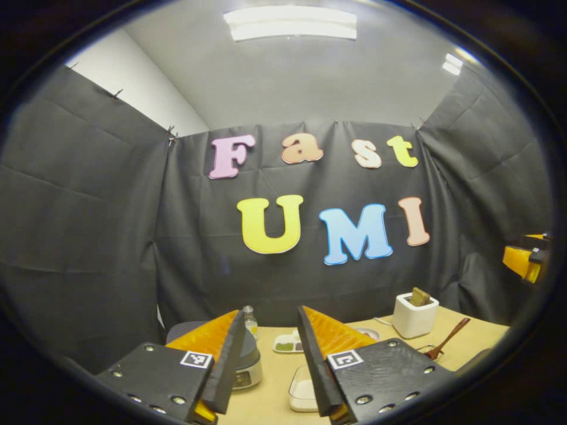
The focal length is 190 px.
### Estimate the real-world distance between pixel [224, 248] and pixel [297, 185]. Give it in cm.
56.5 cm.

### Estimate the real-world distance between pixel [152, 281] and pixel [152, 178]. Give it in cm.
76.4 cm.

### Estimate the real-world distance between pixel [160, 171] and pixel [400, 108]. Give it in cm.
310.9 cm.

### For this photo, is pixel [160, 171] or pixel [224, 248] closer to the camera?
Pixel [224, 248].

### Is pixel [400, 108] nearer the camera than pixel [152, 281] is? Reply YES or NO.
NO.

### Please compare pixel [212, 293] and pixel [152, 178] and say which is nearer to the camera.
Pixel [212, 293].

